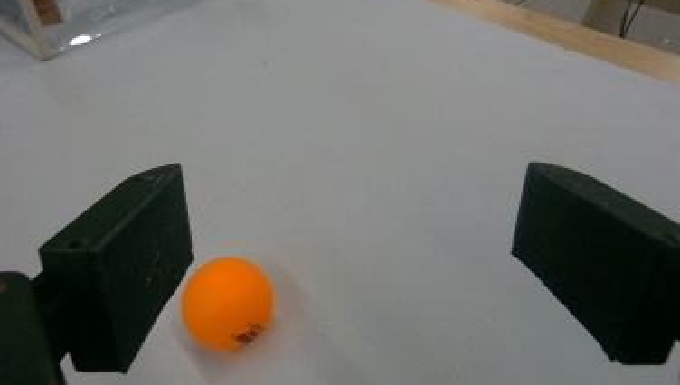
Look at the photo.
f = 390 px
How far does pixel (87, 225) lie from the point of view of this shot (cm)? Digits only.
Answer: 6.9
How long would a straight line from pixel (418, 248) to pixel (434, 105) be (cm)? Digits only.
Answer: 12.8
By what amount is pixel (434, 105) deeper than pixel (418, 248) (cm)? Digits only.
Answer: 8.1
Let me know the depth of pixel (76, 234). Use cm. Digits only.
Answer: 6.6
Checking: how far is pixel (670, 13) from my camera right now (cm)? Digits only.
Answer: 140.9
Please report the distance between the lens and pixel (308, 203). Use cm. Digits only.
Answer: 23.7
